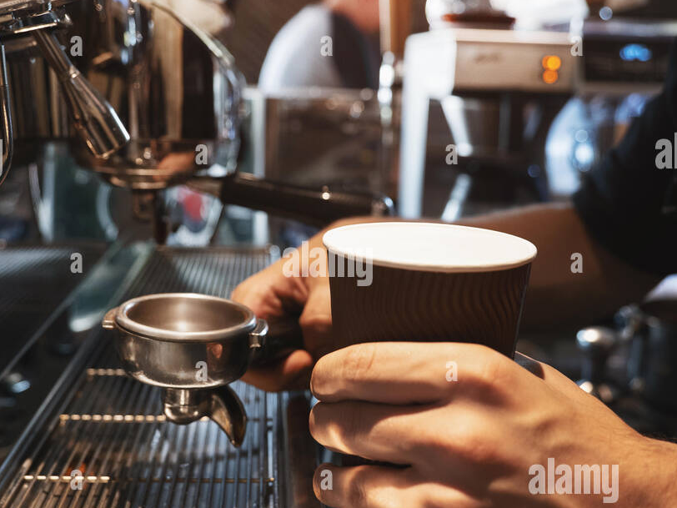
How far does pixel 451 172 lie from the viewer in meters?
1.75

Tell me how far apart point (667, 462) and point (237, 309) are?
0.82ft

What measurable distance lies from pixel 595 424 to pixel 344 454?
0.40ft

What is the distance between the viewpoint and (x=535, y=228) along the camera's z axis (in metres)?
0.81

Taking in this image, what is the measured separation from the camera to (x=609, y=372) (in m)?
2.19

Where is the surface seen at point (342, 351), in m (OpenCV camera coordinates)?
(0.00, 0.04, 0.33)

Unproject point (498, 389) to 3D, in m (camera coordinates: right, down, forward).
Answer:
(0.07, 0.06, 0.31)

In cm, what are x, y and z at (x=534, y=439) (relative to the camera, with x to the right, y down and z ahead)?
(9, 8, 32)

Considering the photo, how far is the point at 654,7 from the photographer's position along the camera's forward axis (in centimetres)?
331

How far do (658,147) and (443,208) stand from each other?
134 cm

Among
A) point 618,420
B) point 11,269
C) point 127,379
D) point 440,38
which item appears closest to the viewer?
point 618,420

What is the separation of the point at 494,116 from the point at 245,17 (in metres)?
1.75

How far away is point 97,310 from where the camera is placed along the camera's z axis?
73 centimetres

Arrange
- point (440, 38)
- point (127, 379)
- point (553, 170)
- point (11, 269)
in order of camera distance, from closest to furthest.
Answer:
point (127, 379) < point (11, 269) < point (440, 38) < point (553, 170)

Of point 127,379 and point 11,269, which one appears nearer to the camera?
point 127,379

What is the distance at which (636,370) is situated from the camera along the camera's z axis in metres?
1.55

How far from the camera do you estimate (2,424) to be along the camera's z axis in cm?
47

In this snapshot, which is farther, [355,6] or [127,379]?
[355,6]

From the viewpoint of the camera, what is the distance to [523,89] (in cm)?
155

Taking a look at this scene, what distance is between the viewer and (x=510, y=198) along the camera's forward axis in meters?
1.71

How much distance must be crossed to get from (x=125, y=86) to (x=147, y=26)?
0.16 feet

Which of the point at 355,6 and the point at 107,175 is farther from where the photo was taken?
the point at 355,6

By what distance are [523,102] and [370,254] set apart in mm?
1372
